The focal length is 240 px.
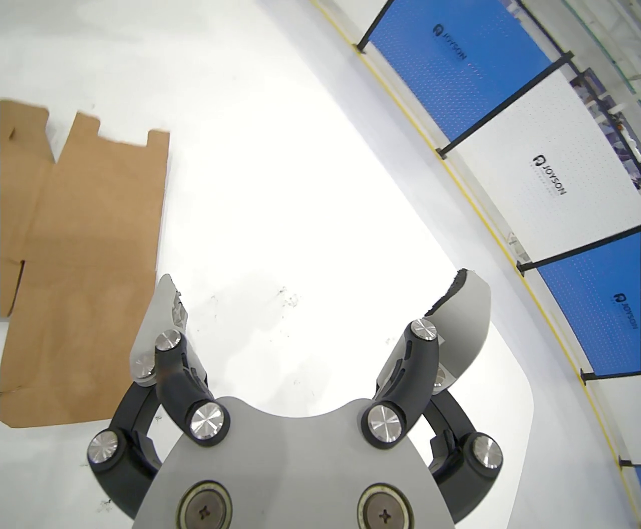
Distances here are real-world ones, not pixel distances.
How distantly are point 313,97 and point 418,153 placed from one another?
7.217 feet

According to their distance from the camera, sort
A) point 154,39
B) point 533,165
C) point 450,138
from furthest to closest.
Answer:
1. point 450,138
2. point 533,165
3. point 154,39

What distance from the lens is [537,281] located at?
7.596 ft

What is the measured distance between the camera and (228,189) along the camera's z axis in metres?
0.264

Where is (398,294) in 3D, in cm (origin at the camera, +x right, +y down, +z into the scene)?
(13.6, 4.0, 32.5)

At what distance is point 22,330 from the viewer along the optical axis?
0.154 meters

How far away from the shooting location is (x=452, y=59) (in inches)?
78.47

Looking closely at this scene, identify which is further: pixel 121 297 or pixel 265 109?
pixel 265 109

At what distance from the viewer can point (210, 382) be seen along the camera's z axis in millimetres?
192

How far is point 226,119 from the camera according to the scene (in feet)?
0.982

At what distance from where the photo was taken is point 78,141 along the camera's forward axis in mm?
209

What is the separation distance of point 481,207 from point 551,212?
23.36 inches

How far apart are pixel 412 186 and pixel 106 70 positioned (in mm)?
2048

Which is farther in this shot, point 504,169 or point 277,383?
point 504,169

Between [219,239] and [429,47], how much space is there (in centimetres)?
307.4

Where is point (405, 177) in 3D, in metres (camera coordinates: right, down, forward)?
(0.871, -0.724, 1.900)

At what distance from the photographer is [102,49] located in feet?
0.842

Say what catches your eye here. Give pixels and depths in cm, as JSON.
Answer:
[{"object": "carton", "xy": [80, 260], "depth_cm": 18.2}]
